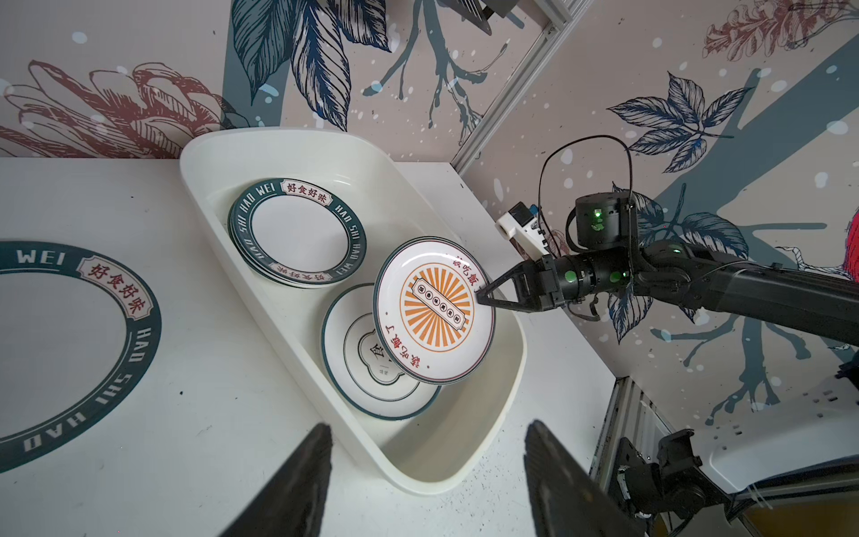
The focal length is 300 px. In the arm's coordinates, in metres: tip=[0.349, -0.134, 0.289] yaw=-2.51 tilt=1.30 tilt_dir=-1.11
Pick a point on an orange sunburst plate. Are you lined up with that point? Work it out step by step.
Orange sunburst plate: pixel (434, 316)
Spot straight below the gripper: below the picture
Gap right in the picture ≈ 0.134 m
Gap up in the picture ≈ 0.215 m
Picture right, in the arm's axes = (cos(yaw), sin(yaw)) = (cos(-2.51), sin(-2.51)) = (-0.807, -0.590)
Picture up, in the arm's axes = (-sin(yaw), cos(yaw)) = (0.590, -0.807)
Move = gap right · picture right + gap up · picture up = 0.134 · (-0.807, -0.590) + 0.215 · (0.590, -0.807) = (0.019, -0.253) m
New position = tip + move = (0.349, -0.134) + (0.019, -0.253) = (0.368, -0.387) m
Length of the move = √(0.019² + (-0.253)²) = 0.254 m
Lined up (within 0.02 m)? 0.254 ≥ 0.02, so no
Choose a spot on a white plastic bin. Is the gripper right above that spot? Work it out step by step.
White plastic bin: pixel (460, 470)
Spot straight below the gripper: below the picture
Gap right in the picture ≈ 0.151 m
Gap up in the picture ≈ 0.044 m
Picture right, in the arm's axes = (cos(yaw), sin(yaw)) = (cos(-2.51), sin(-2.51)) = (-0.807, -0.590)
Picture up, in the arm's axes = (-sin(yaw), cos(yaw)) = (0.590, -0.807)
Move = gap right · picture right + gap up · picture up = 0.151 · (-0.807, -0.590) + 0.044 · (0.590, -0.807) = (-0.096, -0.125) m
New position = tip + move = (0.349, -0.134) + (-0.096, -0.125) = (0.253, -0.259) m
Length of the move = √((-0.096)² + (-0.125)²) = 0.158 m
Lined up (within 0.02 m)? 0.158 ≥ 0.02, so no
